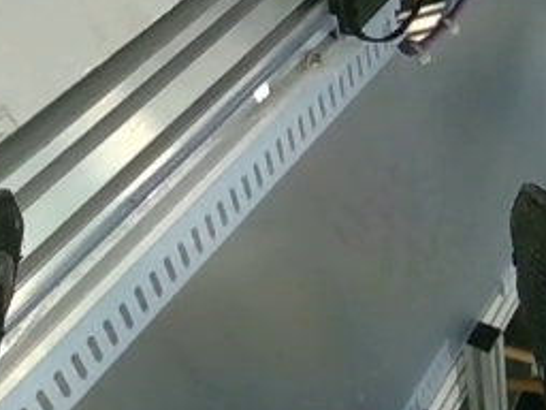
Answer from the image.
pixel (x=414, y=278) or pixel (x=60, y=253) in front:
Pixel (x=60, y=253)
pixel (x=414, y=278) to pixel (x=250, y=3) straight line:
34.3 cm
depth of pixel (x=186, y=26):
39.2 cm
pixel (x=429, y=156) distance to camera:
65.5 cm
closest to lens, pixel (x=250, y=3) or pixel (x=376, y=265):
Pixel (x=250, y=3)
